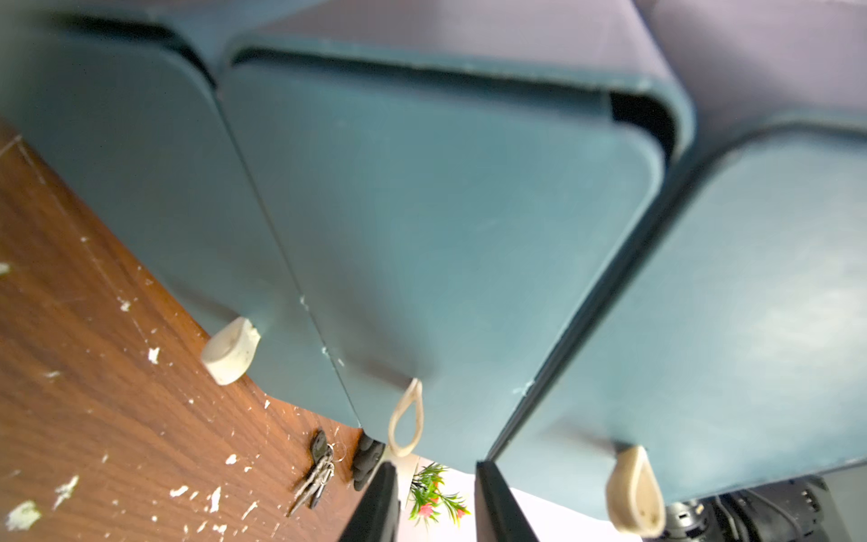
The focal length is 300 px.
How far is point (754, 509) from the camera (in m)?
0.222
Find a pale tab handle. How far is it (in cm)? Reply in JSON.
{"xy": [230, 348], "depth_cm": 11.4}
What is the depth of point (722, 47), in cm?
4.6
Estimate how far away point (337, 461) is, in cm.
38.2
